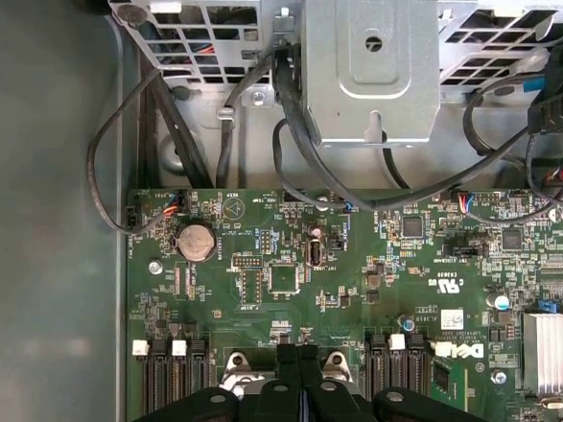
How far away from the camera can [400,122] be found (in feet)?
0.450

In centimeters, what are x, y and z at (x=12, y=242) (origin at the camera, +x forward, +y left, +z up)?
(12.1, 8.7, -1.0)

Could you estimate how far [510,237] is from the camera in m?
0.219

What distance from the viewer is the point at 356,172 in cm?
23.0

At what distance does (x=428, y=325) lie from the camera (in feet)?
0.711

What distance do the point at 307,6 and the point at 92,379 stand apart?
188mm

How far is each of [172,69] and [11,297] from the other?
5.32 inches

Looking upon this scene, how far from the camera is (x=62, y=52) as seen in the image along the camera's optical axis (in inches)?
5.96

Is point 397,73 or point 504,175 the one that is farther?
point 504,175

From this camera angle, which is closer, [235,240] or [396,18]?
[396,18]

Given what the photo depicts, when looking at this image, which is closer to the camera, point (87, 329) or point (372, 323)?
point (87, 329)

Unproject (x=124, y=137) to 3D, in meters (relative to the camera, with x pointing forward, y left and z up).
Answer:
(0.210, 0.088, 0.041)

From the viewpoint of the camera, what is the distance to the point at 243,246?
21.5 cm

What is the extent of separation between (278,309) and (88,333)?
3.81 inches

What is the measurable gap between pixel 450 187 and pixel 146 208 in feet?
0.557

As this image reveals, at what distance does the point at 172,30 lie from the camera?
0.532 ft

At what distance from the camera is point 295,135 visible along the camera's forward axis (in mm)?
151

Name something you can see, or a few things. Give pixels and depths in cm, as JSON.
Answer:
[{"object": "heat sink", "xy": [556, 348], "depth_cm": 20.8}, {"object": "metal drive cage", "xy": [370, 56], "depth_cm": 13.7}]
